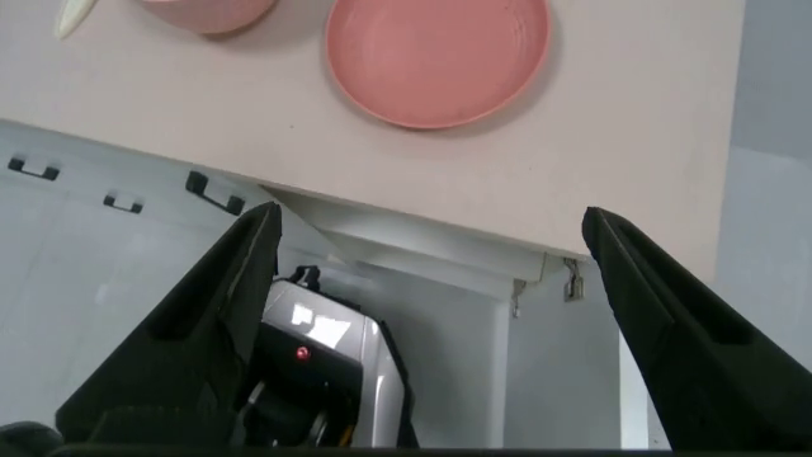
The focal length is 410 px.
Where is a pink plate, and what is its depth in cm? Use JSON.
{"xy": [435, 59], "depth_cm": 34.8}
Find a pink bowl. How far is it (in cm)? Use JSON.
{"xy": [212, 18], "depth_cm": 33.0}
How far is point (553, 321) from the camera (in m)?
0.51
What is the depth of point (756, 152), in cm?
103.7
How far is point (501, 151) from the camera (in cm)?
31.2
